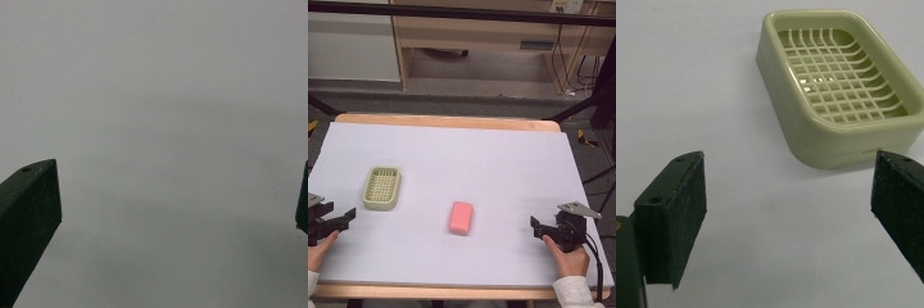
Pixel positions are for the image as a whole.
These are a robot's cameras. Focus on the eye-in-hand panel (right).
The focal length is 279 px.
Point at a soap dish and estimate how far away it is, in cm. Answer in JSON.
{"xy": [843, 82], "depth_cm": 19.2}
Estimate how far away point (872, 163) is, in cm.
17.3
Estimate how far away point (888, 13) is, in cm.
29.2
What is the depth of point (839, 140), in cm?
15.0
